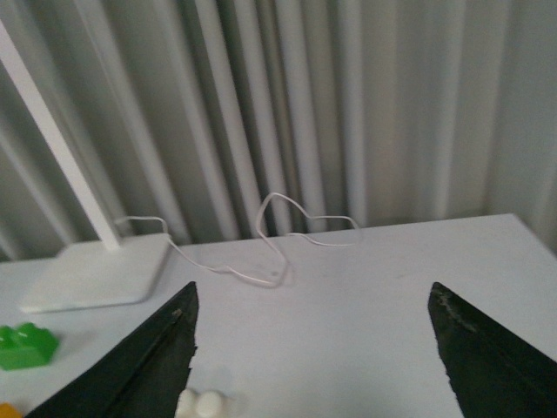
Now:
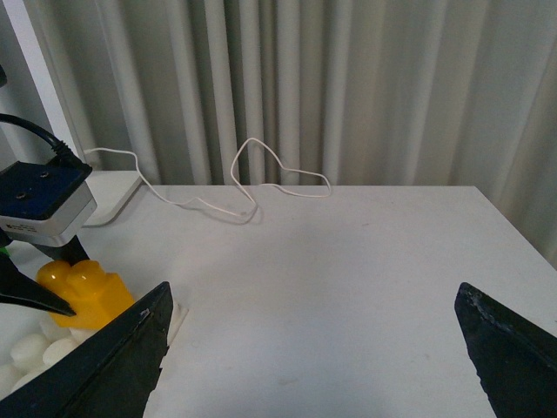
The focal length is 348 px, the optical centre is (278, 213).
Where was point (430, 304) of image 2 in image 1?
hidden
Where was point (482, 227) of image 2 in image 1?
[525, 268]
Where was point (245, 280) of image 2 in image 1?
[285, 358]
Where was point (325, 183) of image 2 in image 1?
[352, 226]
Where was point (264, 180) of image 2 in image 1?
[290, 229]
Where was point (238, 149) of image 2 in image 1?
[261, 203]
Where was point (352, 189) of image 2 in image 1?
[381, 231]
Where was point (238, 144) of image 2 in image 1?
[261, 198]
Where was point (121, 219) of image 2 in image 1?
[157, 292]
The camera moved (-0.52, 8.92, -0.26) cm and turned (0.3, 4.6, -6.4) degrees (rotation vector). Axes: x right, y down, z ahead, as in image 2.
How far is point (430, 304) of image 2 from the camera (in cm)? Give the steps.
Match in image 1: hidden, so can't triangulate
Estimated depth ≈ 36.1 cm
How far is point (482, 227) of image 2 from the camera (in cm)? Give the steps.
Match in image 1: (525, 268)
Lens distortion: small
Corrected for the turn = (525, 268) rotated by (-0.3, -4.6, 6.4) degrees = (478, 291)
Parallax in y = 291 - 227 = 64 px
Pixels from centre = 291 - 213 = 78 px
Depth = (focal length * move down - pixels from centre * move ahead) / parallax = (348 * 8.92 - 78 * (-0.26)) / 64 = (3104.16 - (-20.28)) / 64 = 3124.44 / 64 = 48.8 cm
